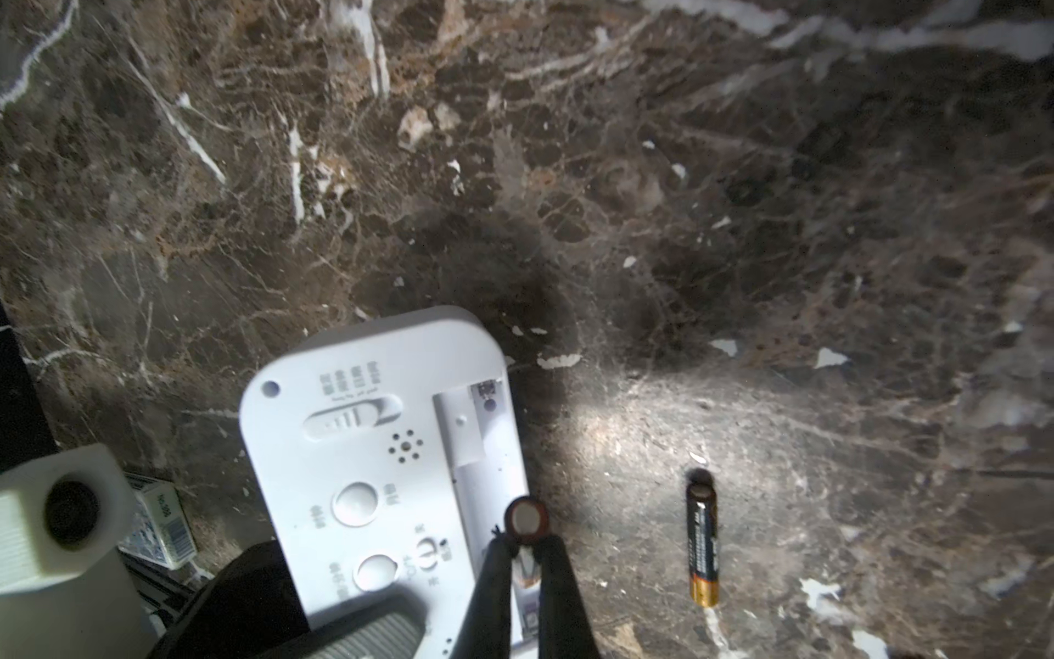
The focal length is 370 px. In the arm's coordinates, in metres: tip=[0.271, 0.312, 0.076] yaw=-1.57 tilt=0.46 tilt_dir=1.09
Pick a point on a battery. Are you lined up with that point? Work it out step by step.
Battery: pixel (528, 520)
Going straight down, the gripper lands at: (585, 435)
Error right in the picture ≈ 0.003 m
Error up in the picture ≈ 0.012 m (measured in the arm's xy plane; from this camera angle, the point appears below the landing spot)
Picture right, in the arm's axes = (cos(yaw), sin(yaw)) = (cos(-1.57), sin(-1.57)) = (0.001, -1.000)
Picture up, in the arm's axes = (-sin(yaw), cos(yaw)) = (1.000, 0.001)
Move = error right × picture right + error up × picture up = 0.003 × (0.001, -1.000) + 0.012 × (1.000, 0.001) = (0.012, -0.003) m
Goal = tip + move = (0.271, 0.312) + (0.012, -0.003) = (0.283, 0.309) m
Distance to move = √(0.012² + (-0.003)²) = 0.012 m
Lined up (within 0.02 m)? 0.012 < 0.02, so yes
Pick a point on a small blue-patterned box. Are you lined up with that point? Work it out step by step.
Small blue-patterned box: pixel (163, 528)
Going straight down, the gripper lands at: (585, 435)
Error right in the picture ≈ -0.335 m
Error up in the picture ≈ -0.141 m
Picture right, in the arm's axes = (cos(yaw), sin(yaw)) = (cos(-1.57), sin(-1.57)) = (0.001, -1.000)
Picture up, in the arm's axes = (-sin(yaw), cos(yaw)) = (1.000, 0.001)
Move = error right × picture right + error up × picture up = -0.335 × (0.001, -1.000) + (-0.141) × (1.000, 0.001) = (-0.141, 0.335) m
Goal = tip + move = (0.271, 0.312) + (-0.141, 0.335) = (0.130, 0.647) m
Distance to move = √((-0.141)² + 0.335²) = 0.363 m
Lined up (within 0.02 m)? 0.363 ≥ 0.02, so no
